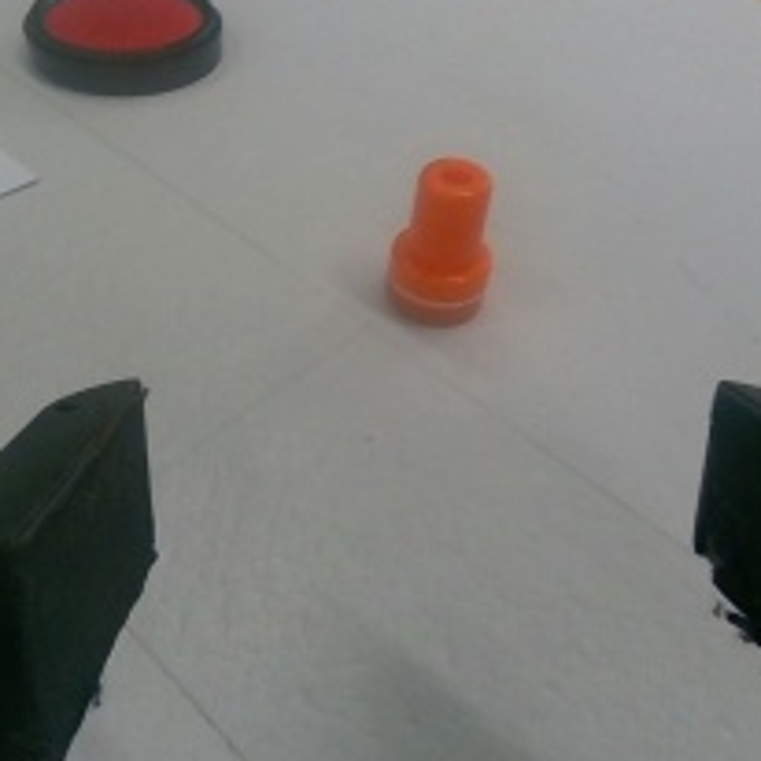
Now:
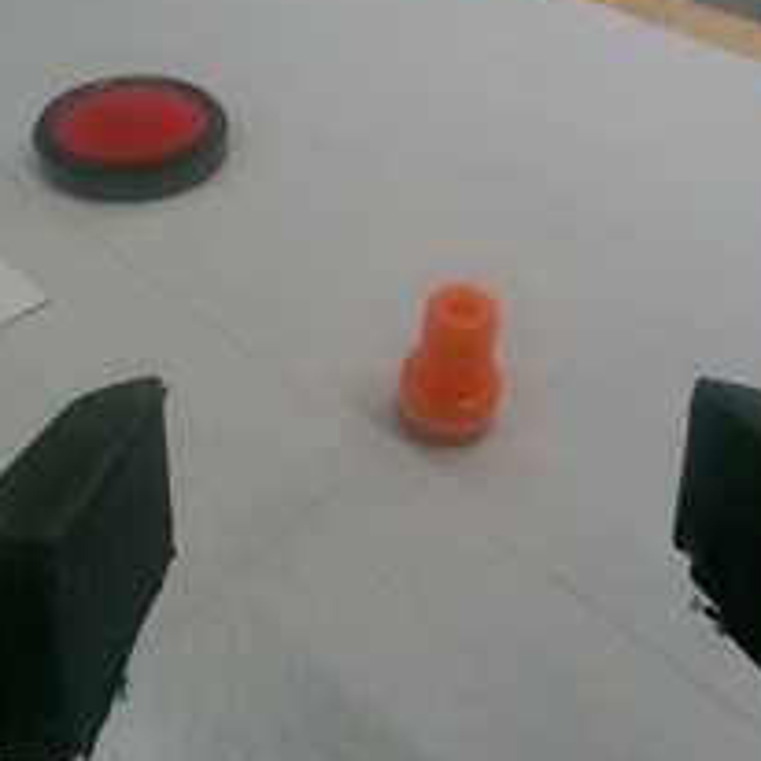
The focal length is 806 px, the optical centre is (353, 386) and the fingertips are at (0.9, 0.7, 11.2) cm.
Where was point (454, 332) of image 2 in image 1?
[446, 200]
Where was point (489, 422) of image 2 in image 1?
[478, 302]
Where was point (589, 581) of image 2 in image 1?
[573, 452]
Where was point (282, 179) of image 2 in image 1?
[275, 80]
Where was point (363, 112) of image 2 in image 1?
[359, 23]
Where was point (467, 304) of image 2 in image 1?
[459, 175]
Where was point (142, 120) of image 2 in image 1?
[134, 16]
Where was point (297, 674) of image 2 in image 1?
[280, 522]
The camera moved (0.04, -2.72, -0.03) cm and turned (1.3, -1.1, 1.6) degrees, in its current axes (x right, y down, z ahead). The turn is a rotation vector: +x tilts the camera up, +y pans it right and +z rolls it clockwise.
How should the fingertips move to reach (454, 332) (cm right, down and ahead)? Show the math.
Same point in image 1: (446, 200)
Lens distortion: small
Corrected for the turn = (446, 200) rotated by (-1.3, 1.1, -1.6) degrees = (456, 216)
Shift in y = 216 − 332 = -116 px
Pixels from centre = 216 − 386 = -170 px
Depth = (focal length × move down − pixels from centre × move ahead) / shift = (806 × (-2.72) − (-170) × (-0.03)) / (-116) = (-2192.32 − 5.1) / (-116) = -2197.42 / (-116) = 18.9 cm
Right of the camera = (x − centre x) × depth / focal length = (454 − 353) × 18.9 / 806 = 2.4 cm
Down from the camera = (y − centre y) × depth / focal length = (332 − 386) × 18.9 / 806 = -1.3 cm
Offset = (right, down, depth) − fingertips = (2.4, -1.3, 18.9) − (0.9, 0.7, 11.2) = (1.5, -2.0, 7.7) cm
If I closed now, would that point be between the fingertips? no
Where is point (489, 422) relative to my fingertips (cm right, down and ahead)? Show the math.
Same point in image 1: (478, 302)
Lens distortion: small
Corrected for the turn = (478, 302) rotated by (-1.3, 1.1, -1.6) degrees = (491, 317)
Shift in y = 317 − 422 = -105 px
Pixels from centre = 317 − 386 = -69 px
Depth = (focal length × move down − pixels from centre × move ahead) / shift = (806 × (-2.72) − (-69) × (-0.03)) / (-105) = (-2192.32 − 2.07) / (-105) = -2194.39 / (-105) = 20.9 cm
Right of the camera = (x − centre x) × depth / focal length = (489 − 353) × 20.9 / 806 = 3.5 cm
Down from the camera = (y − centre y) × depth / focal length = (422 − 386) × 20.9 / 806 = 0.9 cm
Offset = (right, down, depth) − fingertips = (3.5, 0.9, 20.9) − (0.9, 0.7, 11.2) = (2.6, 0.2, 9.7) cm
If I closed now, would that point be between the fingertips? no
